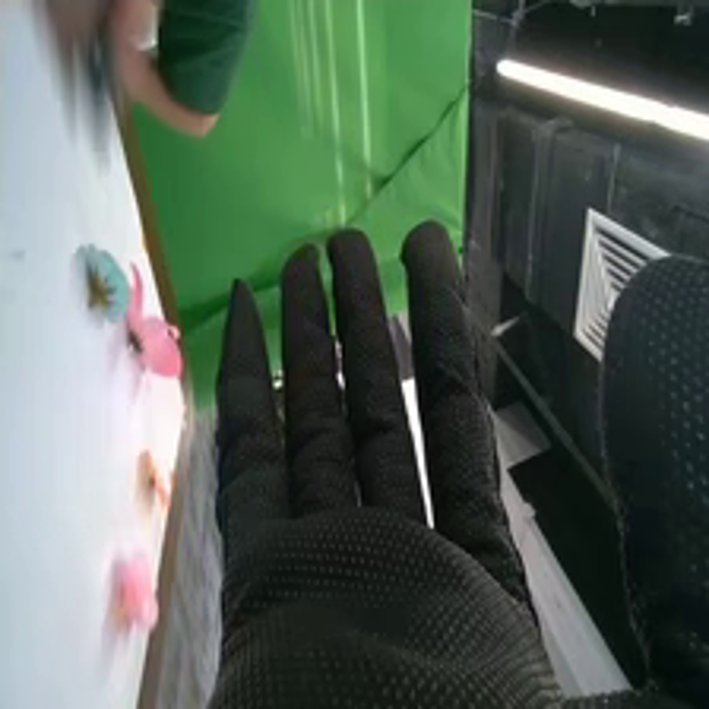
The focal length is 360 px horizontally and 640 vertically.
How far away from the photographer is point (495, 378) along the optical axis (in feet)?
11.271

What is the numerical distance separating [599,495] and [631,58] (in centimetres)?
168.5

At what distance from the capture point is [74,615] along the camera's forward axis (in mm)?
238

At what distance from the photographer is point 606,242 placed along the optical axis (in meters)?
2.079

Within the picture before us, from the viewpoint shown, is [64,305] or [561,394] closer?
[64,305]

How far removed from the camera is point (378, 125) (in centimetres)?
155.9

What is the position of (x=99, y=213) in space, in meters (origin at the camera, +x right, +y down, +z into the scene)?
(-0.246, -0.074, 0.338)

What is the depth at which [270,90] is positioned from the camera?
1410 millimetres

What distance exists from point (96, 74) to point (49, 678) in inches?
12.95

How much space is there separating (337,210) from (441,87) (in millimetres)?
550

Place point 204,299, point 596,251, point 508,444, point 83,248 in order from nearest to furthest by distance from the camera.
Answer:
point 83,248
point 204,299
point 596,251
point 508,444

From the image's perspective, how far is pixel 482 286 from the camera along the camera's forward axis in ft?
10.860

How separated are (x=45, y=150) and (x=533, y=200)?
2.767 m

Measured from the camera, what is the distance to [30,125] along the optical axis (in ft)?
0.851

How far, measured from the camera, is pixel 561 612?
235.4 centimetres

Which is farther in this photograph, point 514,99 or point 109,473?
point 514,99

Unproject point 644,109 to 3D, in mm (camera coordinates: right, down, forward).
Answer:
(1354, -648, 1677)

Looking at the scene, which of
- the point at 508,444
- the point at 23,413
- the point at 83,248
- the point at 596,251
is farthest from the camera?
the point at 508,444

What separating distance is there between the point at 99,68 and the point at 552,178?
8.455 feet

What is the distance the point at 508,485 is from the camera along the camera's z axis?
2979mm

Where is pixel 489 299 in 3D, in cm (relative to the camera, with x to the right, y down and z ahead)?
(119.4, -27.3, 325.5)

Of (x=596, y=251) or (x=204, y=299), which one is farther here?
(x=596, y=251)

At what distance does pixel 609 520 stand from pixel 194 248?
282.6 centimetres
